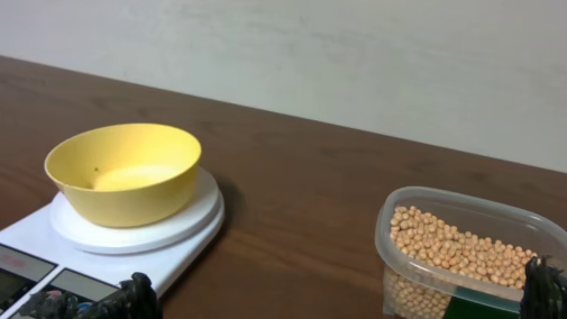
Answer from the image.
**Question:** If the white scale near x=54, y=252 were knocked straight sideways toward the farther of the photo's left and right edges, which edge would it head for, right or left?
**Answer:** right

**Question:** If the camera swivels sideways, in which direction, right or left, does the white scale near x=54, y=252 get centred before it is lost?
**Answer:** left

